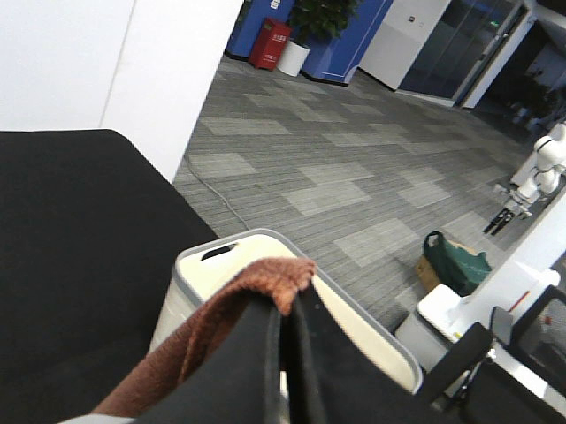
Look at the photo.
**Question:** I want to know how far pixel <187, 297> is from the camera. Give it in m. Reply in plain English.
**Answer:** Maybe 0.60 m.

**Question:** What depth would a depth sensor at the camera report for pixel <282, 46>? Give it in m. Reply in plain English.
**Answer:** 4.94 m or so.

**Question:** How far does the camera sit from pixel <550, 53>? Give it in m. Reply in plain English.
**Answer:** Depth: 7.06 m.

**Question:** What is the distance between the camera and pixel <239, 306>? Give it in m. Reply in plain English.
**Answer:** The camera is 0.11 m from pixel <239, 306>.

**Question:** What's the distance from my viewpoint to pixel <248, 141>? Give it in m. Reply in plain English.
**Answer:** Pixel <248, 141> sits about 3.29 m away.

